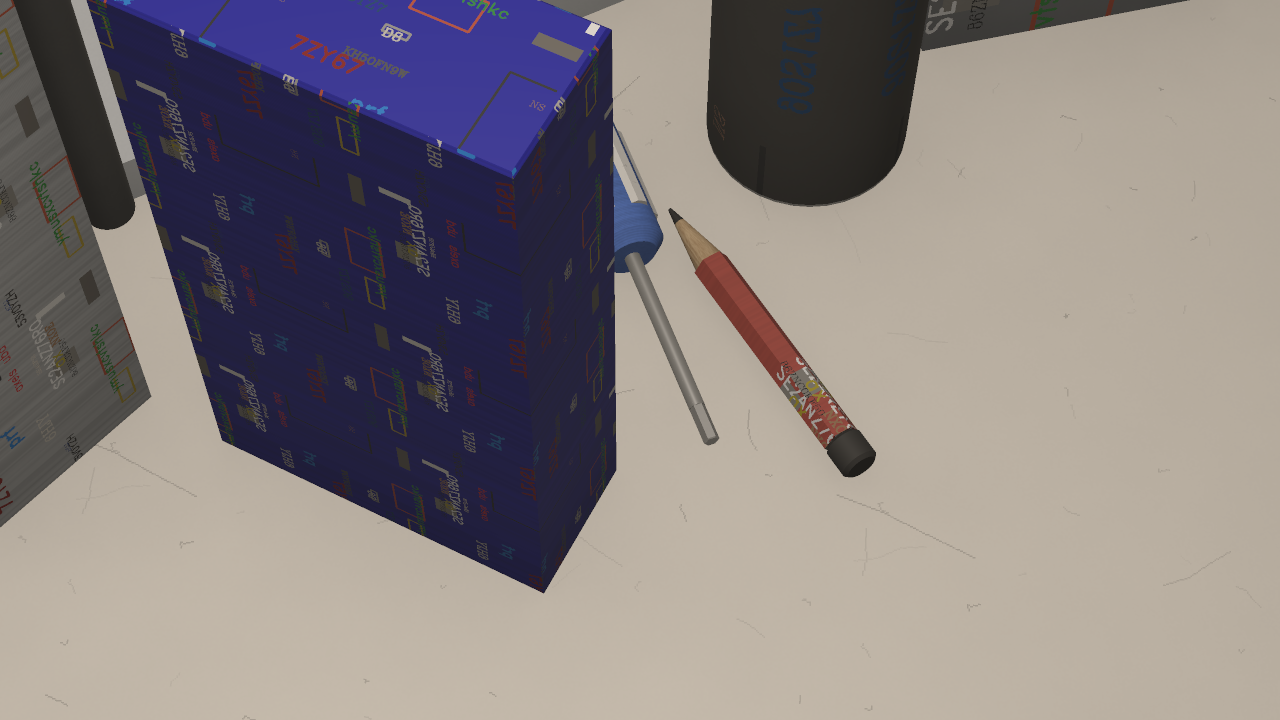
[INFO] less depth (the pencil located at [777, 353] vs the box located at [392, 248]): The box.
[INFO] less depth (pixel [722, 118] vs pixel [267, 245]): Pixel [267, 245].
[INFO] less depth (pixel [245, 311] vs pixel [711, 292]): Pixel [245, 311].
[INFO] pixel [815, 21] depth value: 21.9 in.
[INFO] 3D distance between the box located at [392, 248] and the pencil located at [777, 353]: 6.1 in.
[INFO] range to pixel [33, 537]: 22.7 in.
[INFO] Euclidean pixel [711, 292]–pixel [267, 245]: 5.9 in.
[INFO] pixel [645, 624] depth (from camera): 22.3 in.
